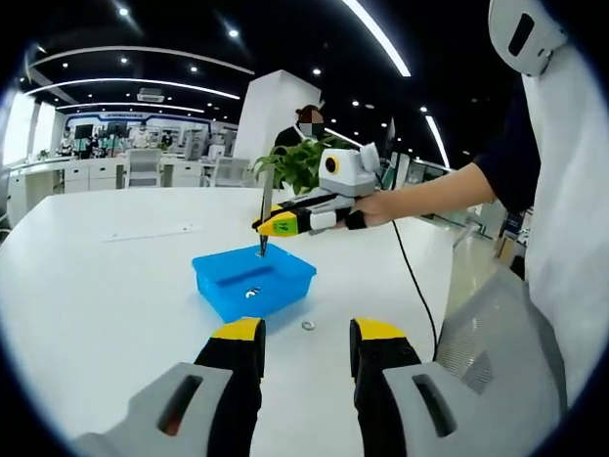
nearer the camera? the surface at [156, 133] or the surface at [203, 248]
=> The surface at [203, 248]
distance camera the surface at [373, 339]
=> Approx. 8.2 cm
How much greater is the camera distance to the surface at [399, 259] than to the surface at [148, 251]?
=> Approx. 26.0 cm
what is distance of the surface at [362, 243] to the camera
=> Approx. 67.6 cm
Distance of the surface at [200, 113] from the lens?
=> Approx. 476.3 cm
